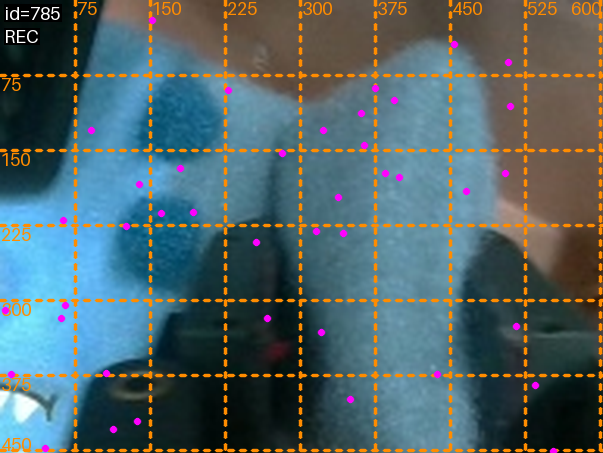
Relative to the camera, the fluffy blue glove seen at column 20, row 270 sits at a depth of 11 cm.
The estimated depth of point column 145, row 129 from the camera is 11 cm.
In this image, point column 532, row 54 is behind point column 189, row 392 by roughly 5 cm.
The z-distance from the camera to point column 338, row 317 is 9 cm.
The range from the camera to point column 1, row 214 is 11 cm.
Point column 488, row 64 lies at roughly 12 cm from the camera.
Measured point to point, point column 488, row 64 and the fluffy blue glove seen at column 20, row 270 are 9 cm apart.
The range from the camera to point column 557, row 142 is 13 cm.
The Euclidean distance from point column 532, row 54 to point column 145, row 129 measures 7 cm.
